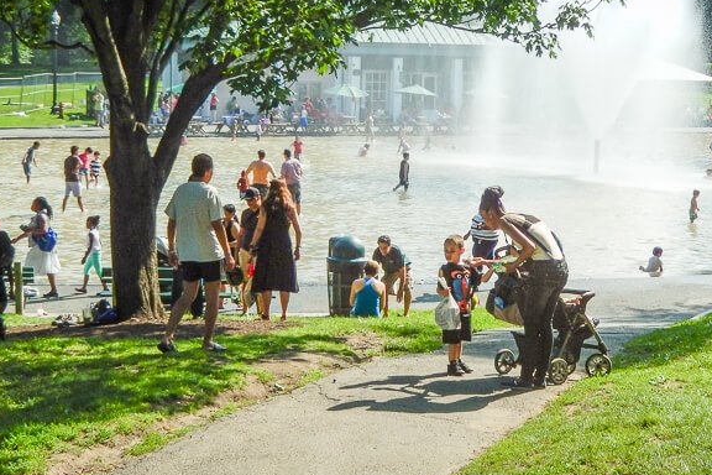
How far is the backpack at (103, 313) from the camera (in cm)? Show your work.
Edge pixels: (89, 318), (118, 318)
True size ~ 31.7 cm
Size in the image = 118 - 89 = 29 px
Focal length ~ 1190 px
Depth = focal length * true size / size in the image = 1190 * 31.7 / 29 = 1300.8 cm
